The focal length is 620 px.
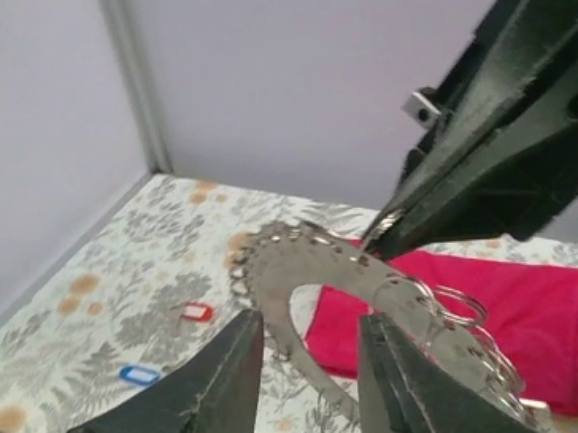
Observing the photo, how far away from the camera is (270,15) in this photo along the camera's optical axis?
33.09 inches

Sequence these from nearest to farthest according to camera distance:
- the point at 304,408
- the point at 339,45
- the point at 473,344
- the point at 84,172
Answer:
1. the point at 473,344
2. the point at 304,408
3. the point at 339,45
4. the point at 84,172

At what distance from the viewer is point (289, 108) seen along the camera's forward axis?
0.92 meters

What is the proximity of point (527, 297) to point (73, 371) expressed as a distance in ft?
1.75

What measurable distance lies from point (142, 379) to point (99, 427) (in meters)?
0.65

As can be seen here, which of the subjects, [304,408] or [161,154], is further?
[161,154]

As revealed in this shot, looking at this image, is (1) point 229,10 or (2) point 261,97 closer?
(1) point 229,10

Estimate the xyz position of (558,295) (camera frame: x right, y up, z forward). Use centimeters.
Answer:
(31.3, -9.2, 69.6)

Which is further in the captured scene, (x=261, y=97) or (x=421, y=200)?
(x=261, y=97)

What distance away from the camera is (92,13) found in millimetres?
904

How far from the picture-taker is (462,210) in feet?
0.72

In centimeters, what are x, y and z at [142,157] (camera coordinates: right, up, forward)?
(-24.6, 9.8, 105.8)

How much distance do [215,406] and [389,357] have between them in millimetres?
35

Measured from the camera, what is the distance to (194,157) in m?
1.05

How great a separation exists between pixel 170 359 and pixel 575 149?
58.0 centimetres

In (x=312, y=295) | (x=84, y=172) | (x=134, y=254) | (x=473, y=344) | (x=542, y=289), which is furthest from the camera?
(x=84, y=172)

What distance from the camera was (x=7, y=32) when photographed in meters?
0.78

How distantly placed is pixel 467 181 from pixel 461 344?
5.2 centimetres

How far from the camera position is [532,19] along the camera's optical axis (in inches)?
7.95

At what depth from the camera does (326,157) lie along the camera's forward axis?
940 millimetres

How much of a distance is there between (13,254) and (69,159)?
0.515ft

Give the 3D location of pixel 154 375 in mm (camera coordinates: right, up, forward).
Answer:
(-151, -180, 698)

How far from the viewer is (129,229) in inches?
36.43
